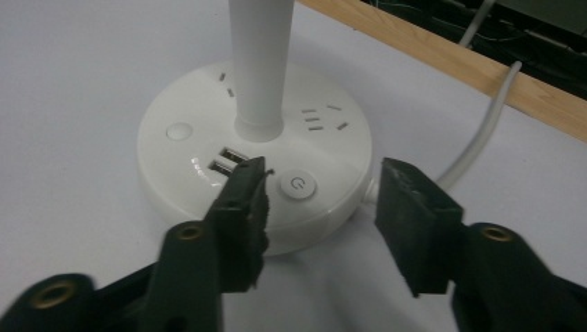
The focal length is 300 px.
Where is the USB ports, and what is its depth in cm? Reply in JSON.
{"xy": [234, 155], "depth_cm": 13.8}
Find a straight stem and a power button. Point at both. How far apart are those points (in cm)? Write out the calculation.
Straight stem: pixel (259, 62), depth ≈ 11.3 cm
Power button: pixel (298, 184), depth ≈ 13.2 cm
Difference in the image plane ≈ 4.9 cm
Depth difference = 13.2 - 11.3 = 1.9 cm
Total distance = sqrt(difference in the image plane^2 + depth difference^2) = sqrt(4.9^2 + 1.9^2) = 5.3 cm
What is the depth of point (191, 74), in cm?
17.0
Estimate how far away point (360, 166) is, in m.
0.142
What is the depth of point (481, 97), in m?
0.236
